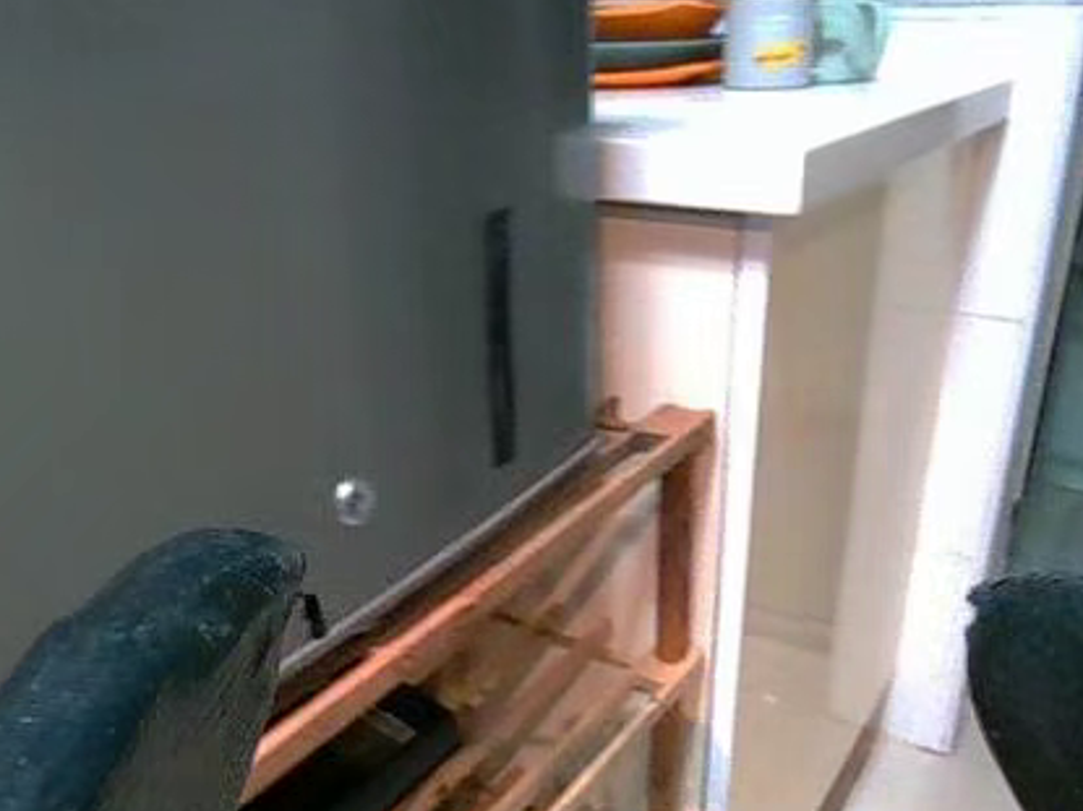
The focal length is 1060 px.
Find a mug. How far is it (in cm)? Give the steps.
Position in the image: (852, 16)
Opposite edges: (814, 35), (884, 38)
Size in the image = sqrt((884 - 814)^2 + (38 - 35)^2) = 70 px
True size ≈ 6.3 cm
Depth = focal length * true size / size in the image = 1060 * 6.3 / 70 = 95.4 cm
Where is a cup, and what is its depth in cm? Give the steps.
Position in the image: (771, 27)
Opposite edges: (726, 40), (812, 40)
Size in the image = 812 - 726 = 86 px
True size ≈ 7.5 cm
Depth = focal length * true size / size in the image = 1060 * 7.5 / 86 = 92.4 cm
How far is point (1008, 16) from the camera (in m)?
0.952
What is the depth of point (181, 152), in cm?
33.9
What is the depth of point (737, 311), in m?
0.620
